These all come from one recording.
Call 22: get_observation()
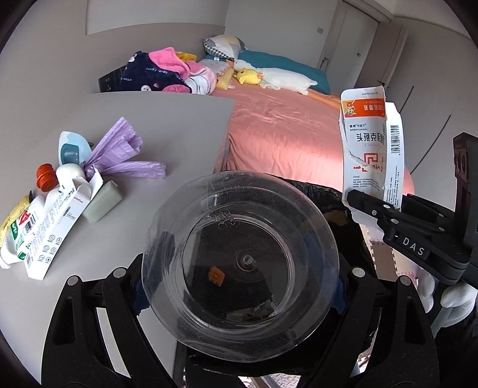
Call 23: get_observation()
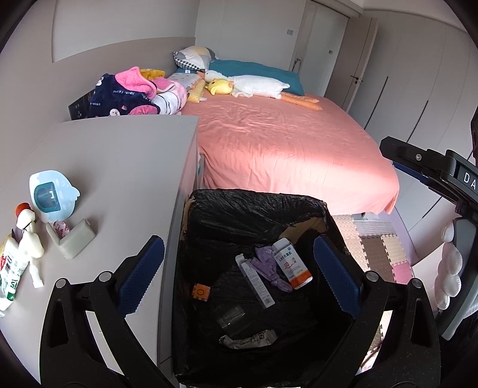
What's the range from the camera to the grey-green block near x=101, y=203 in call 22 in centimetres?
17.1 cm.
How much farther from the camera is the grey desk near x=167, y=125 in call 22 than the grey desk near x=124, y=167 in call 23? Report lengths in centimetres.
4.6 cm.
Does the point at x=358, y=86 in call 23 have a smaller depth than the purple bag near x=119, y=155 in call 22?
No.
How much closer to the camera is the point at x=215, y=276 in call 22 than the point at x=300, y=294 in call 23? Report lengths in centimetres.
34.4 cm.
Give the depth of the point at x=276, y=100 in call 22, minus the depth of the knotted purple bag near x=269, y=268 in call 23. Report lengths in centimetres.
72.2 cm.
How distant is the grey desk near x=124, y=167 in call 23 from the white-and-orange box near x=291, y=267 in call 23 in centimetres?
45.0 cm.
